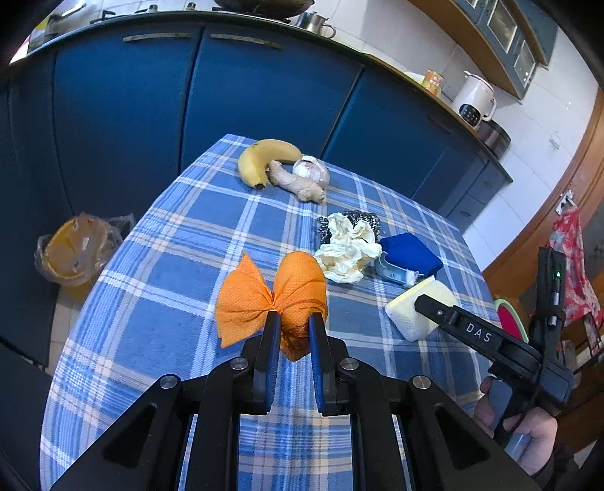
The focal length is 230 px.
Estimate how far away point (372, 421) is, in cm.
5.2
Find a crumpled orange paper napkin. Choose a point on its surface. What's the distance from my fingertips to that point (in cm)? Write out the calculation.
Where the fingertips would meet: pixel (296, 318), depth ≈ 13.1 cm
Crumpled orange paper napkin: pixel (270, 298), depth ≈ 13.1 cm
Forward = object depth - fingertip depth = 13.1 - 13.1 = 0.0 cm
Right of the fingertips ≈ -1.5 cm
Down from the fingertips ≈ -1.2 cm
Total distance = √(forward² + right² + down²) = √(0.0² + (-1.5)² + (-1.2)²) = 1.9 cm
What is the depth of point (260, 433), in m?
0.12
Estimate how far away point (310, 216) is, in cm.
27.8
